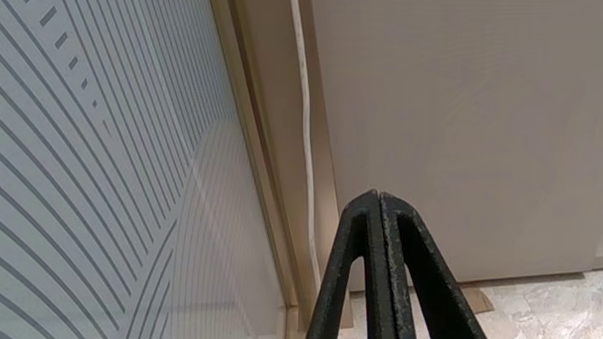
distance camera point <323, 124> 70.1 cm.
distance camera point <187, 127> 44.0 cm.
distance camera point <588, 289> 90.1 cm.
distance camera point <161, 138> 38.0 cm.
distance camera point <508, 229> 84.5 cm.
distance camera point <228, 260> 52.7 cm.
